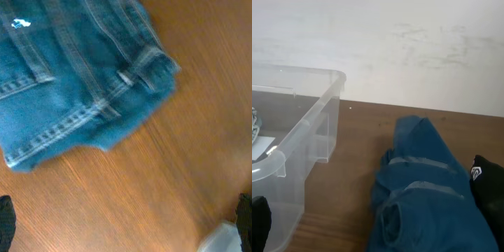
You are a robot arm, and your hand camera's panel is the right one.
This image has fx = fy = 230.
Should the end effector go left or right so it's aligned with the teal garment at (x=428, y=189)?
right

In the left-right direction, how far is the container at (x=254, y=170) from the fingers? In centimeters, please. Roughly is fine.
10 to the left

